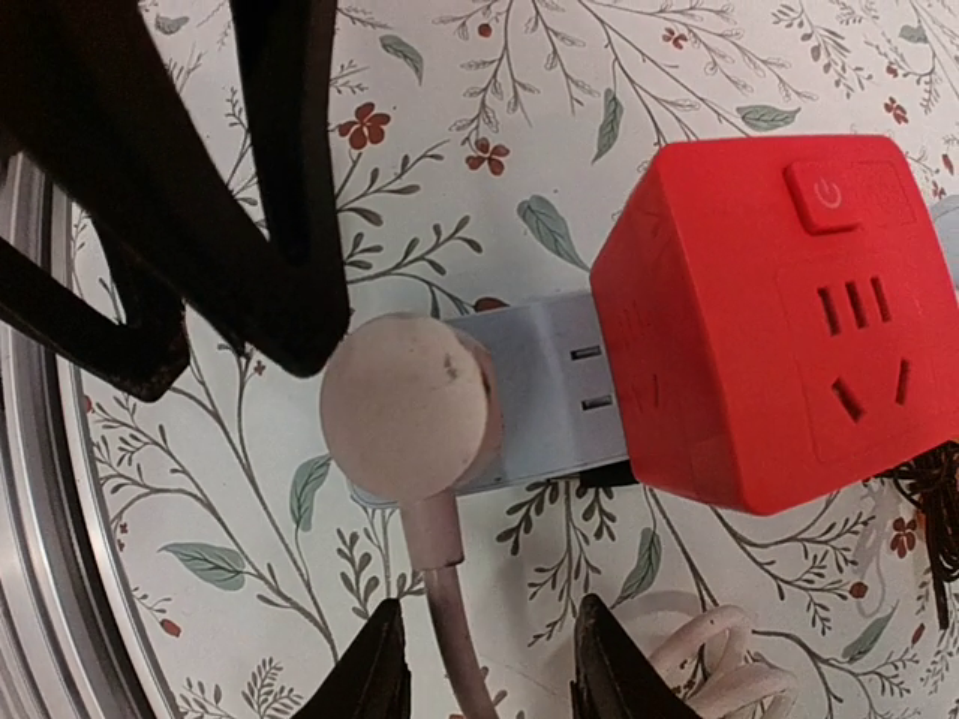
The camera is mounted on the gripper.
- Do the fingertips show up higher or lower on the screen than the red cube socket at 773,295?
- lower
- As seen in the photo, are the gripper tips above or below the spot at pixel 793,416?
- below
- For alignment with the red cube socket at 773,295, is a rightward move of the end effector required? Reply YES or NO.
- YES
